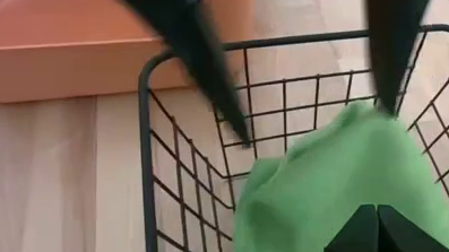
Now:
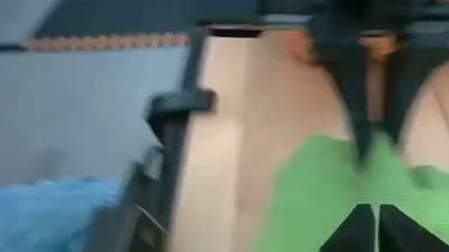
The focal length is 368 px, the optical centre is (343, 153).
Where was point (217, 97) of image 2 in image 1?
out of view
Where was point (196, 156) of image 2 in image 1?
out of view
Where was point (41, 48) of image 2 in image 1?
out of view
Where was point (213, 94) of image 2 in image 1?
out of view
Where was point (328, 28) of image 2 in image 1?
out of view
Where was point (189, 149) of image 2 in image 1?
out of view
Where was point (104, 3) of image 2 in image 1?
out of view
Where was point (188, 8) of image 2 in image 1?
moved
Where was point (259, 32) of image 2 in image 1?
out of view
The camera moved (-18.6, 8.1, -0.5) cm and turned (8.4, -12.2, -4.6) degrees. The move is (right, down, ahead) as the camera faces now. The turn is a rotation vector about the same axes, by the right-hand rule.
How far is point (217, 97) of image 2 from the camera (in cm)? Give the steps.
Match in image 1: out of view, so can't triangulate
Estimated depth ≈ 34.6 cm
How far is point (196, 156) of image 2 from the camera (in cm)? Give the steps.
Match in image 1: out of view, so can't triangulate
Estimated depth ≈ 30.2 cm
